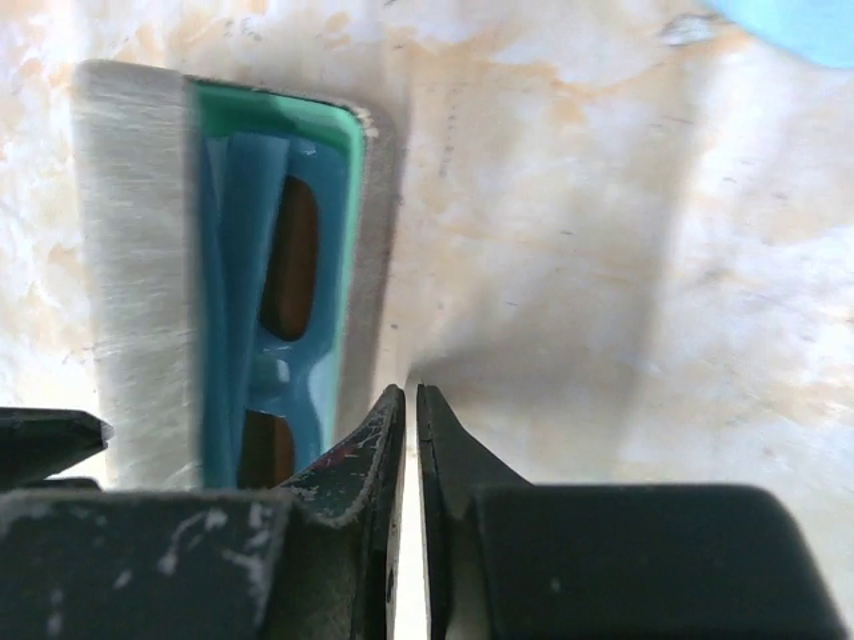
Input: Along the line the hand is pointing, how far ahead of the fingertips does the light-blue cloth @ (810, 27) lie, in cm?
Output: about 2.0 centimetres
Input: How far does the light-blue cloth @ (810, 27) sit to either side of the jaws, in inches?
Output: 2.9 inches to the right
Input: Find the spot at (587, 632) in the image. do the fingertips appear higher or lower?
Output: higher
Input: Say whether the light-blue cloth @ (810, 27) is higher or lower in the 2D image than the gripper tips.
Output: higher
